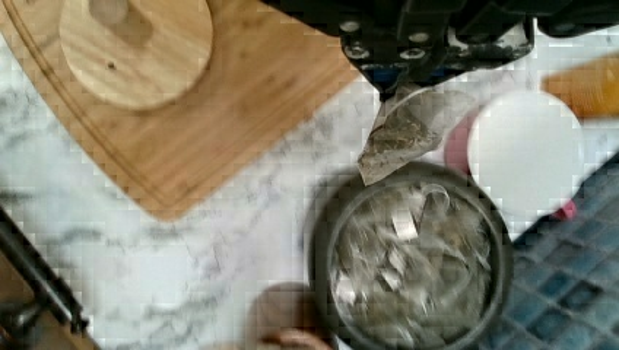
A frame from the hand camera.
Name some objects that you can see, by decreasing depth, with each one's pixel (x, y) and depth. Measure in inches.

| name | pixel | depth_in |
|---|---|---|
| wooden cutting board | [267, 72] | 18.3 |
| round wooden lid | [129, 54] | 16.9 |
| orange bottle | [591, 89] | 16.7 |
| white round lid container | [524, 149] | 15.9 |
| wooden cutting board | [13, 288] | 15.2 |

